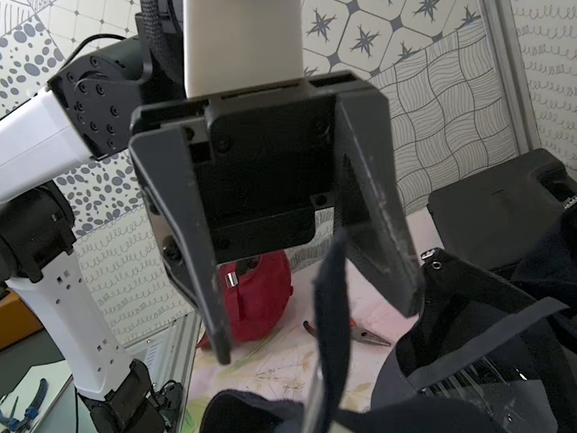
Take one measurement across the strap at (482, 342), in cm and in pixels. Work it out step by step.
Actual span ≈ 12.9 cm
Opposite edges: (411, 384), (557, 300)
Span in the image = √((557 - 411)² + (384 - 300)²) = 168 px
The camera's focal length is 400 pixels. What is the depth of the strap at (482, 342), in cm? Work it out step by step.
Distance from the camera = focal length × actual span / span in the image = 400 × 12.9 / 168 = 30.7 cm
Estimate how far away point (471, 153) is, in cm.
78.9
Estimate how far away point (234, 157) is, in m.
0.161
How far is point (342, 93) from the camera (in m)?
0.157
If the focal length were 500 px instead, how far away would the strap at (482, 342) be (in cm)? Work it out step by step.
Distance from the camera = focal length × actual span / span in the image = 500 × 12.9 / 168 = 38.4 cm
